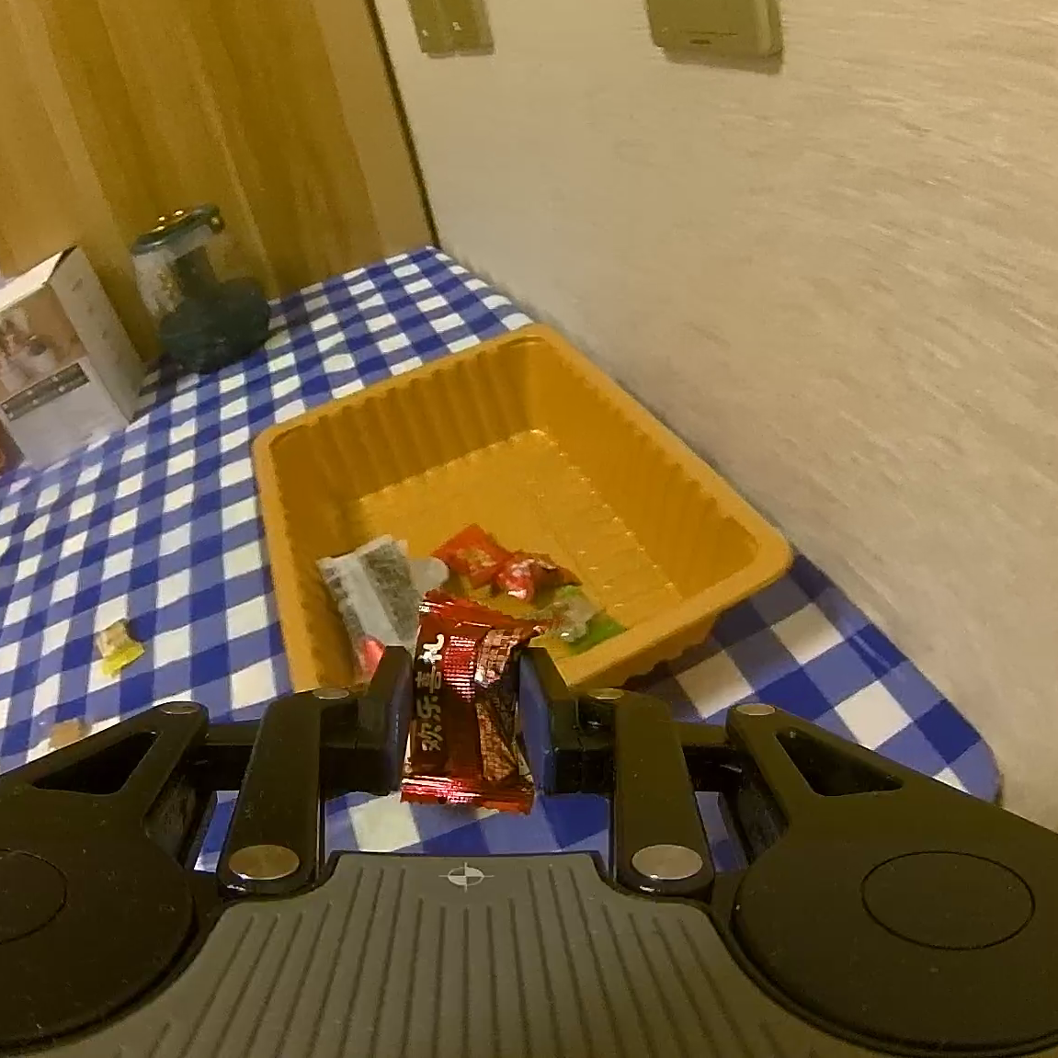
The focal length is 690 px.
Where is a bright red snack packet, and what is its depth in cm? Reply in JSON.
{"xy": [463, 756], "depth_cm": 13.7}
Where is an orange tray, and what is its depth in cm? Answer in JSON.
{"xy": [514, 437], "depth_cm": 47.9}
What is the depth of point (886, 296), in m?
0.220
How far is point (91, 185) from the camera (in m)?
0.629
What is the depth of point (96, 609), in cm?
45.2
